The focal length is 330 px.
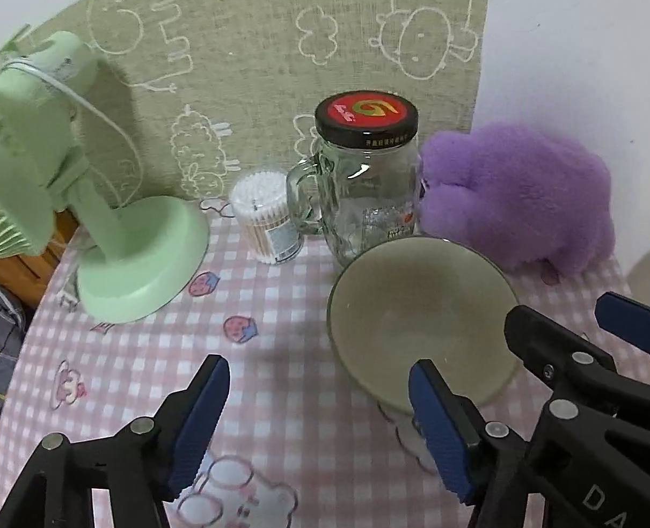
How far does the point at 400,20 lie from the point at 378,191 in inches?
6.07

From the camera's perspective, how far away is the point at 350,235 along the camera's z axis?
0.262m

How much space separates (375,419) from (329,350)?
0.066 metres

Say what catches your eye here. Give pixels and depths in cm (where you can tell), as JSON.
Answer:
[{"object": "light green desk fan", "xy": [19, 180]}, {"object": "clear glass mug jar", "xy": [367, 185]}, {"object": "green patterned mat", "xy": [271, 35], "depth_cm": 23.2}]

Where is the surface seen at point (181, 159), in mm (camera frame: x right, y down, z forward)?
(-164, -121, 341)

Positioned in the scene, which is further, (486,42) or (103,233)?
(103,233)

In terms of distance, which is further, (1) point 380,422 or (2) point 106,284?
(2) point 106,284

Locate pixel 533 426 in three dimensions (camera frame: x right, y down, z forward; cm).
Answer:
(16.3, 12.4, 19.5)

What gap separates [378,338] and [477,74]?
0.249 meters

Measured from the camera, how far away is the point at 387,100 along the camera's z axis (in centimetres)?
21.6

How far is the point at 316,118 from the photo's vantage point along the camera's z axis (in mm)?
208

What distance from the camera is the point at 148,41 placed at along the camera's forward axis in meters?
0.225

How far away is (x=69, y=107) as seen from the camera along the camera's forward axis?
193mm

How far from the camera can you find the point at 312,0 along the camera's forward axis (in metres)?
0.205

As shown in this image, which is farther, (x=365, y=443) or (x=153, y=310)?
(x=153, y=310)

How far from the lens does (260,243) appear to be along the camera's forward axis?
0.949 ft

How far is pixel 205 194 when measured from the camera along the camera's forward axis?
0.383 meters

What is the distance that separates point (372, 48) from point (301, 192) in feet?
0.474
